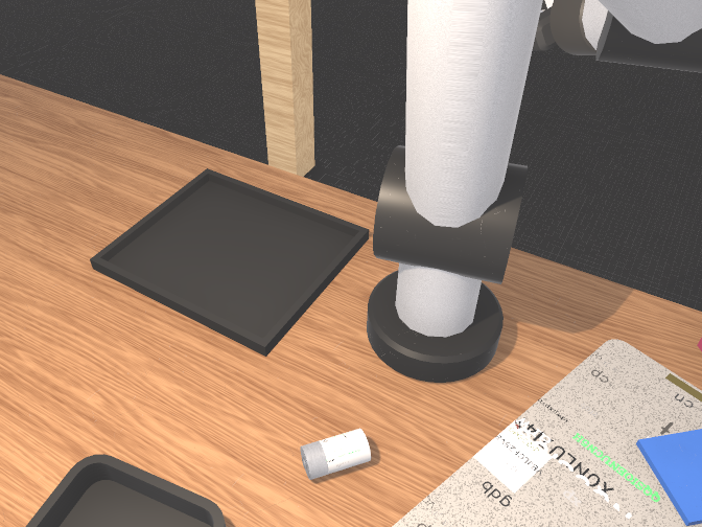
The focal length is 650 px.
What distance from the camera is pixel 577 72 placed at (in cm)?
230.4

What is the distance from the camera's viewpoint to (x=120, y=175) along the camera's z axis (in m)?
0.80

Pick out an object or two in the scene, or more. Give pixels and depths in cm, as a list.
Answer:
- tray (233, 257): 68.9 cm
- battery (335, 454): 49.7 cm

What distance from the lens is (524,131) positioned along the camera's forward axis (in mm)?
2022

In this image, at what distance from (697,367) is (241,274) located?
1.419 feet

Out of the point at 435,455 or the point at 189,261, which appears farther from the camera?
the point at 189,261

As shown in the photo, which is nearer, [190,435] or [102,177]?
[190,435]

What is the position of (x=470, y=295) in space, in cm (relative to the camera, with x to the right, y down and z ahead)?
(9.8, 2.6, 54.7)

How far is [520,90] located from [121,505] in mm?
406

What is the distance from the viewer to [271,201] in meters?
0.75

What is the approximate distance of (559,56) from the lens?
239.3 cm

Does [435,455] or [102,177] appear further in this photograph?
[102,177]

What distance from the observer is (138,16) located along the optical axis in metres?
2.67

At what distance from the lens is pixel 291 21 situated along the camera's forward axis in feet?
4.94

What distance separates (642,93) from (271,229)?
1.88 metres

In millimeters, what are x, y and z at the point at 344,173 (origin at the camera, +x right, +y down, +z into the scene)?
(-20, -256, 1850)

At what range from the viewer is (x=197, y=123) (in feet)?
6.69

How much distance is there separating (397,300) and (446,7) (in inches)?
11.96
